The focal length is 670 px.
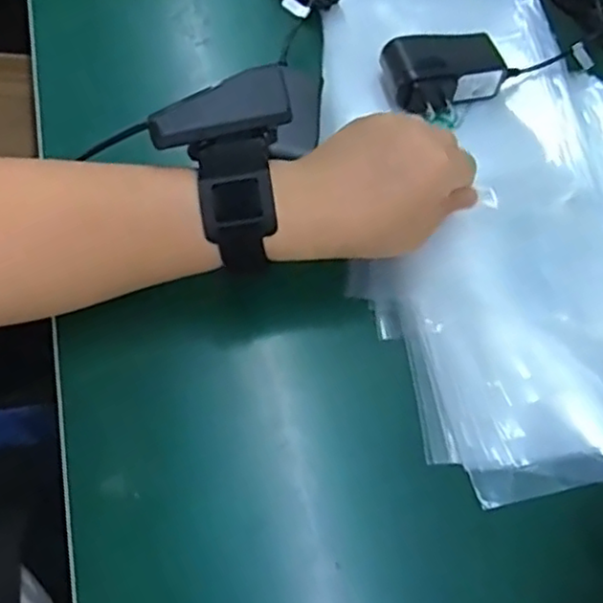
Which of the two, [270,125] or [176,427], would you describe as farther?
[176,427]

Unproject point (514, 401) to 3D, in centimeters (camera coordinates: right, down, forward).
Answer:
(11.3, 5.3, 36.0)

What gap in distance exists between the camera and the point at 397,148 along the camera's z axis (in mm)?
324

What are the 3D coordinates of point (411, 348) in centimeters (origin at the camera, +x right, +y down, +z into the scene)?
(6.0, 2.6, 37.0)

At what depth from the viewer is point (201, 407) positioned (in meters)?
0.381

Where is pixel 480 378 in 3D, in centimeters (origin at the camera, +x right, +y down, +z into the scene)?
(9.6, 4.1, 36.3)

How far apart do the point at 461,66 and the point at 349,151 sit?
0.141 meters

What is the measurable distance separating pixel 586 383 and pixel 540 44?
0.816 feet

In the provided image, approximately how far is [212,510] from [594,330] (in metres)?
0.234

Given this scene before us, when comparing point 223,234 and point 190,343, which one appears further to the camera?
point 190,343

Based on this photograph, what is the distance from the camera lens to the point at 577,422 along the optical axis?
35.8 centimetres

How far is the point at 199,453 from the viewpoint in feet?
1.242

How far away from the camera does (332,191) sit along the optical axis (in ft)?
1.056

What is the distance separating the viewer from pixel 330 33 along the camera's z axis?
18.28 inches

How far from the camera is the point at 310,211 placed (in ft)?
1.055

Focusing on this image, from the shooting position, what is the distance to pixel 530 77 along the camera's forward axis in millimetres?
448

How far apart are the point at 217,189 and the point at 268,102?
53 mm

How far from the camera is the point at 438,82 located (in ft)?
1.388

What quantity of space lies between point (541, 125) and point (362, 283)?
0.170m

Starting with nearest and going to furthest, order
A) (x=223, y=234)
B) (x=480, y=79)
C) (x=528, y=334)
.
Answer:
(x=223, y=234) < (x=528, y=334) < (x=480, y=79)

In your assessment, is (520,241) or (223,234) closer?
(223,234)

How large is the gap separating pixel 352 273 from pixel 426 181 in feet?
0.252

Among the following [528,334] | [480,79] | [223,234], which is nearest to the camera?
[223,234]
